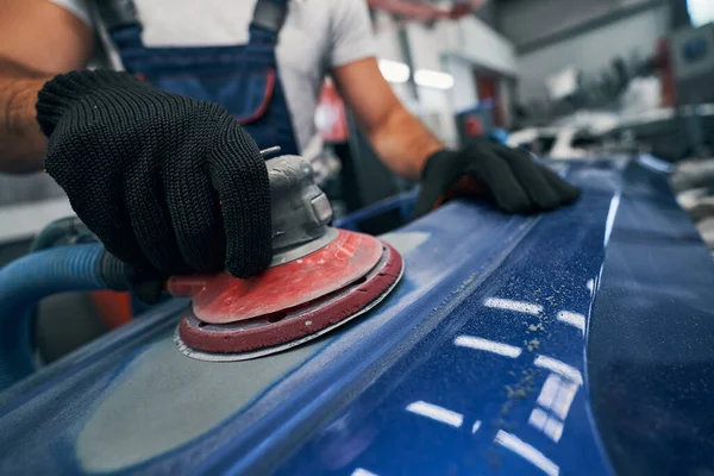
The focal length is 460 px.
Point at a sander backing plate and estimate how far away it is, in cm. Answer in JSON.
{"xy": [290, 319], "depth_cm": 27.3}
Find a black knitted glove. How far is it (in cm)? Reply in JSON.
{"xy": [158, 175], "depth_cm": 28.0}
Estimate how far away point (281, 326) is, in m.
0.27
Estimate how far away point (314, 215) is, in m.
0.32
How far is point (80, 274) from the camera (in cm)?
35.4
